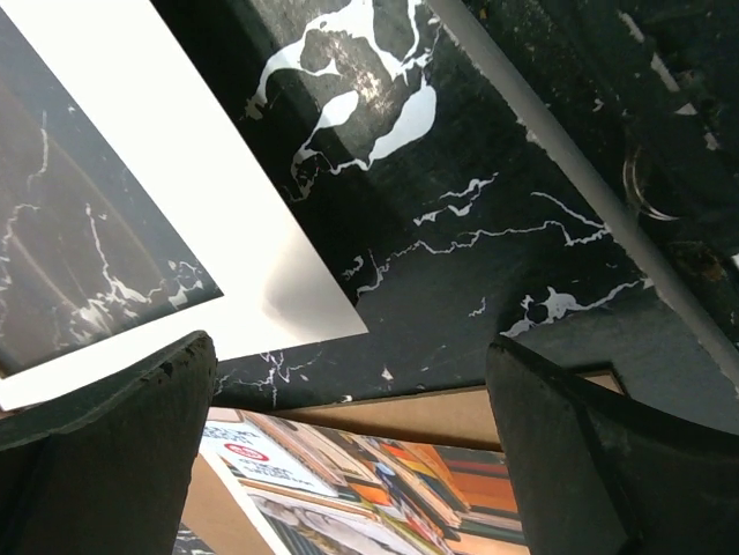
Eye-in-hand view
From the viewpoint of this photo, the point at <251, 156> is 0.13 meters away.
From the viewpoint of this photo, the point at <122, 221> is 0.20 meters away.
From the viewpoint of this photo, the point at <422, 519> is 0.24 meters away.
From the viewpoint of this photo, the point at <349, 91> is 0.12 meters away.
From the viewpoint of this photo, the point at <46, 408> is 0.09 meters away.
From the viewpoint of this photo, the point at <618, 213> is 0.12 meters away.
